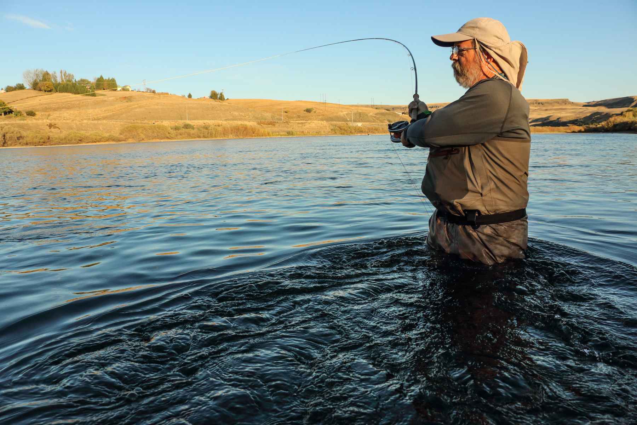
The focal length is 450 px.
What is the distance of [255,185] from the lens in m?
14.6

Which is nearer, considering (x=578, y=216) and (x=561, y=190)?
(x=578, y=216)

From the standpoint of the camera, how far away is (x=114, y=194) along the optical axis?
12844 millimetres

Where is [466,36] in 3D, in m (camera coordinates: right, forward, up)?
(1.22, 3.73, 1.45)

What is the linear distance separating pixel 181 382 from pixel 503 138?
3.03m

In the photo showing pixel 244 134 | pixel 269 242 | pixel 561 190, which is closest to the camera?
pixel 269 242

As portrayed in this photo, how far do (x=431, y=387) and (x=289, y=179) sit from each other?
45.2ft

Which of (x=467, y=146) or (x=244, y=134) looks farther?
(x=244, y=134)

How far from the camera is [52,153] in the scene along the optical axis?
106ft

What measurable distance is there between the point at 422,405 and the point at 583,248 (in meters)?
4.42

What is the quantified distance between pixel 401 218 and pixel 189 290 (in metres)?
5.00

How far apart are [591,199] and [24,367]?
35.8 ft

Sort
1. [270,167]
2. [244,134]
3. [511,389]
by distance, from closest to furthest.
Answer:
[511,389], [270,167], [244,134]

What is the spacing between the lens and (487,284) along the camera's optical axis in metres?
4.06

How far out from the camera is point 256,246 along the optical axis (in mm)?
6723

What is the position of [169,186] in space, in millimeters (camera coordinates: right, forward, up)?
(-4799, 14531, 848)

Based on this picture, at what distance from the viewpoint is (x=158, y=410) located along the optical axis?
245 cm

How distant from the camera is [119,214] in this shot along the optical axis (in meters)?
9.84

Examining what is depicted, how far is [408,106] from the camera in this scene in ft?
15.8

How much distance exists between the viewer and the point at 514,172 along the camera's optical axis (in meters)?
3.83

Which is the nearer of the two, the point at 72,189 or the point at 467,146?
the point at 467,146

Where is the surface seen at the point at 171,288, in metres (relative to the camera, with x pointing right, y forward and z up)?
(-1.57, 4.80, -0.81)

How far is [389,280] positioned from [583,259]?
234 cm
